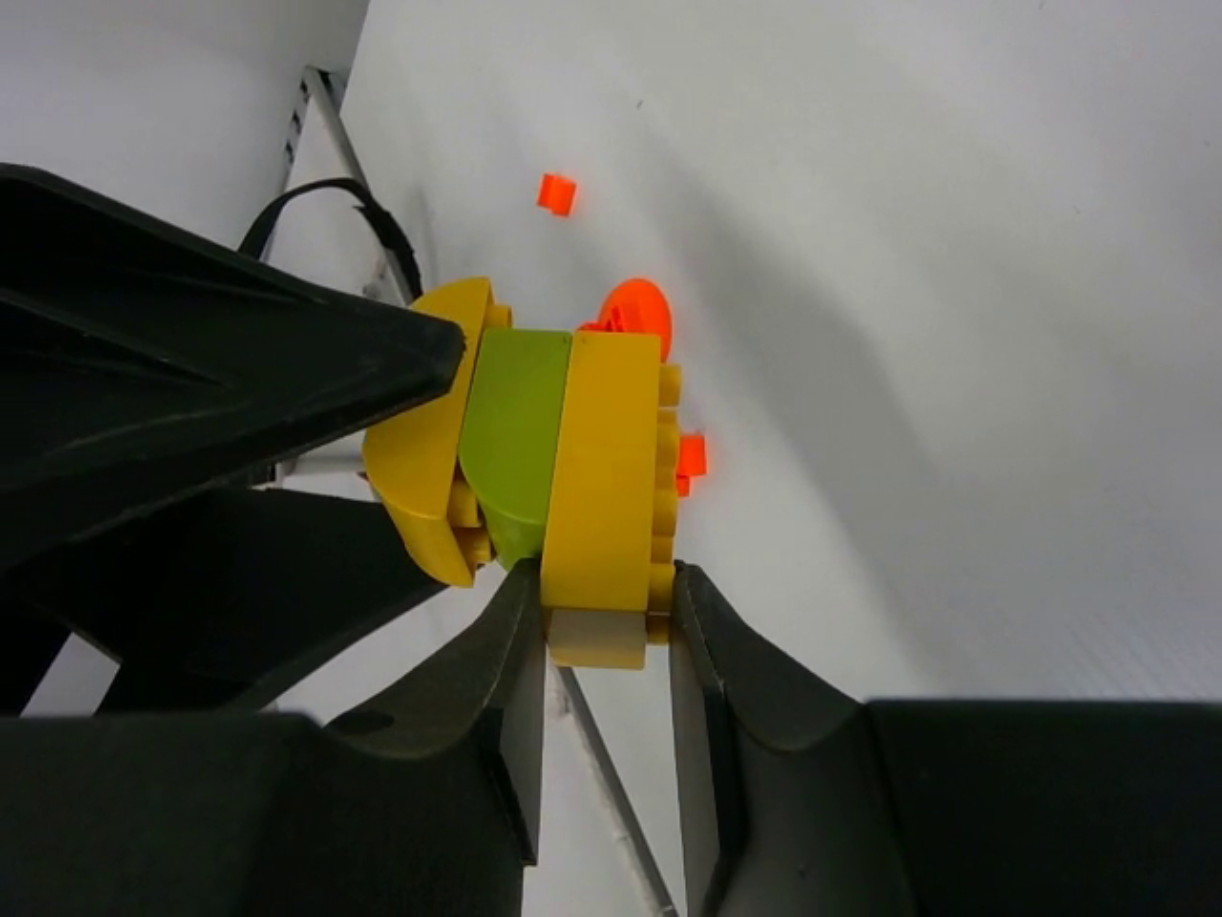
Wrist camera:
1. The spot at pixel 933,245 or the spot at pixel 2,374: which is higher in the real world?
the spot at pixel 2,374
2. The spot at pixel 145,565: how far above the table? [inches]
7.5 inches
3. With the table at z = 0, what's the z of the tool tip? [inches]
4.8 inches
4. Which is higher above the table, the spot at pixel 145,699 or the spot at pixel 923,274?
the spot at pixel 145,699
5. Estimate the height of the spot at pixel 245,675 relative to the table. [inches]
6.9 inches
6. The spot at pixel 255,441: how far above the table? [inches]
7.2 inches
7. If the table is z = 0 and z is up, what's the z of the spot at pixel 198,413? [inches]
7.5 inches
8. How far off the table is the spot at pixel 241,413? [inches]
7.3 inches
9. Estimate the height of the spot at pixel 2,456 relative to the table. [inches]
8.5 inches
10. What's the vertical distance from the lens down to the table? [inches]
8.5 inches
